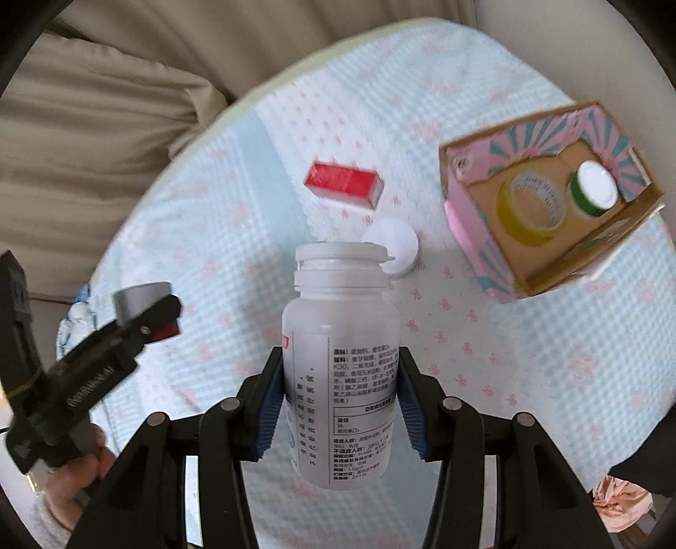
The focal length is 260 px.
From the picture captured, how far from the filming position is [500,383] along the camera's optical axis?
246 millimetres

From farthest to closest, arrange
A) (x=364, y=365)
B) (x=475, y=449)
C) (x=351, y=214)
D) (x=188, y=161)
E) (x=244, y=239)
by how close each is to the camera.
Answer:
(x=188, y=161), (x=244, y=239), (x=351, y=214), (x=364, y=365), (x=475, y=449)

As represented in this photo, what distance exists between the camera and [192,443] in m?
0.060

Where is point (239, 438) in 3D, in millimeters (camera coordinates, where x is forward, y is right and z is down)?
(65, -30, 46)

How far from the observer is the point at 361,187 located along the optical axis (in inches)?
12.13

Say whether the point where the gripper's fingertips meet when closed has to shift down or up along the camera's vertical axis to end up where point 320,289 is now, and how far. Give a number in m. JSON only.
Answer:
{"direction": "up", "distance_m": 0.036}

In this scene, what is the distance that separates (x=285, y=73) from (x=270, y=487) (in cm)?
86.3

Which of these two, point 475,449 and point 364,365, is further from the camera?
point 364,365

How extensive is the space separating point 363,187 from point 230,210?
0.845 feet

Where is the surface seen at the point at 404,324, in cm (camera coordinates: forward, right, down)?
(30.4, 8.0, 4.4)

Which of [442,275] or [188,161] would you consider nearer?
[442,275]

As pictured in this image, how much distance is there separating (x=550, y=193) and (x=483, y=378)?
243 mm

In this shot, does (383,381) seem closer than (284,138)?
Yes

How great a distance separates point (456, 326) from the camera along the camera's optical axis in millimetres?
281

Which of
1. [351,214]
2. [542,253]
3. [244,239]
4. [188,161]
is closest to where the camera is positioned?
[542,253]

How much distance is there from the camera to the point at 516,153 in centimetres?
23.7

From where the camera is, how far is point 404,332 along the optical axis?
0.990 ft

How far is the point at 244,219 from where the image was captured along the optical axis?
1.342 feet

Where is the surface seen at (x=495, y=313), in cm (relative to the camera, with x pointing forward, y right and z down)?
(26.5, 18.6, 3.0)

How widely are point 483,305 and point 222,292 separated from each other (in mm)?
392

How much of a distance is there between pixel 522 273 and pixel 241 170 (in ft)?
1.617

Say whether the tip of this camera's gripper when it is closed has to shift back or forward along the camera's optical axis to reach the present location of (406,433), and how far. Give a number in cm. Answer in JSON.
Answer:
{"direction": "forward", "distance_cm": 14.5}

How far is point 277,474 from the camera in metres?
0.318

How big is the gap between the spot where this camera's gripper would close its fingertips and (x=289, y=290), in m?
0.245

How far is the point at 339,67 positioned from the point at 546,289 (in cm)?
54.5

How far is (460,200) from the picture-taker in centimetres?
22.5

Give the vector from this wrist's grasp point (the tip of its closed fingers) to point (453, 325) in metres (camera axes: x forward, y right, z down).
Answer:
(0.153, 0.136, 0.007)
